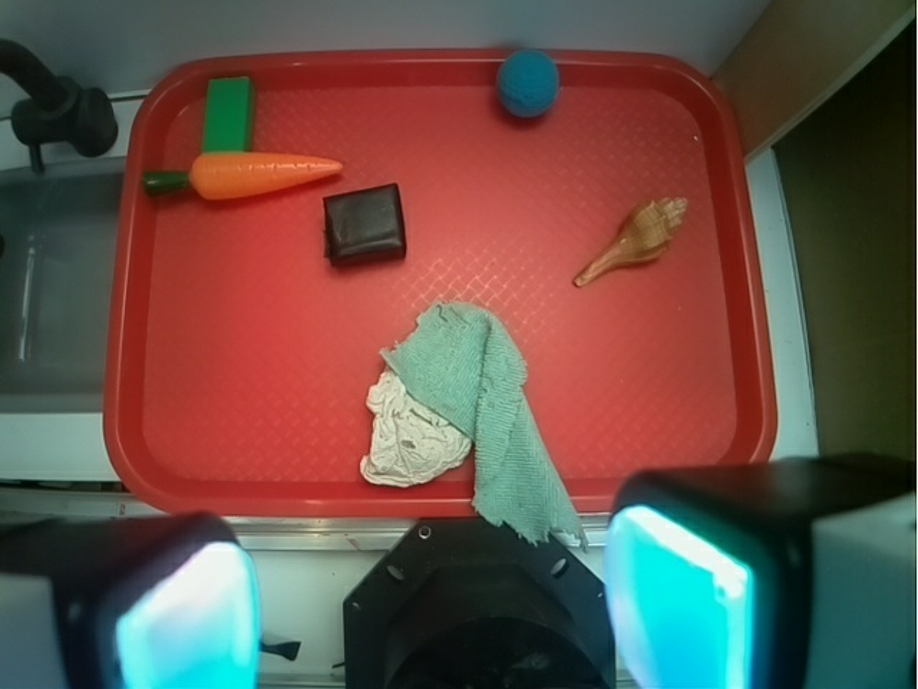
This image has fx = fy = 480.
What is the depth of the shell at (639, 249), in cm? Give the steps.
Physical size: about 2.9 cm
Edge pixels: (618, 231), (652, 260)
Apparent size = sqrt((652 - 618)^2 + (260 - 231)^2) = 45 px
Depth = focal length * physical size / apparent size = 480 * 2.9 / 45 = 30.9 cm
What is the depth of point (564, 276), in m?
0.31
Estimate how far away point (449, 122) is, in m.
0.33
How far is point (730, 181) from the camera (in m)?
0.31
